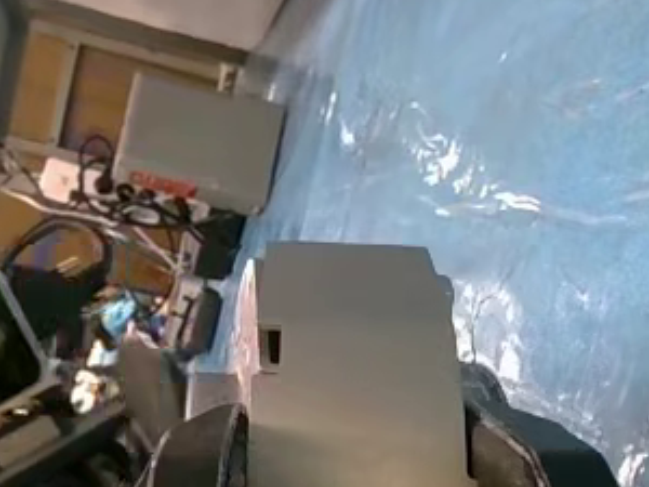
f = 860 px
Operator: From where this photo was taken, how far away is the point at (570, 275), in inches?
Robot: Approximately 9.5 inches.
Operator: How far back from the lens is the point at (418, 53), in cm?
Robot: 46.0 centimetres, roughly.
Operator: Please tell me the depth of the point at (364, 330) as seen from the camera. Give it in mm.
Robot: Depth: 96 millimetres.
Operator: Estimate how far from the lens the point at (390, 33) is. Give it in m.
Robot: 0.534 metres, roughly.
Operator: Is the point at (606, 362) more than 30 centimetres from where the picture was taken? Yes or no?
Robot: No
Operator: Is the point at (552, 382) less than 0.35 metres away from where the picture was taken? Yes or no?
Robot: Yes
